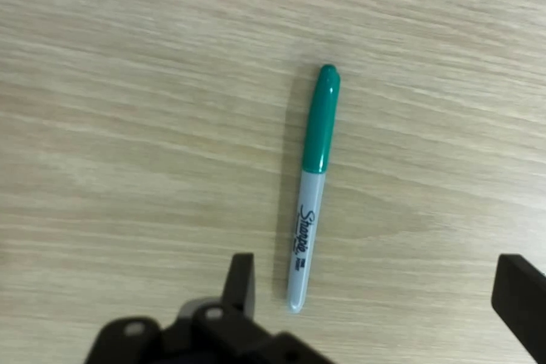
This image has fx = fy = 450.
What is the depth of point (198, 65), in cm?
20.1
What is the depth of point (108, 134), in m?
0.207
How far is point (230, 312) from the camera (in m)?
0.116
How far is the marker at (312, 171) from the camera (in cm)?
23.6
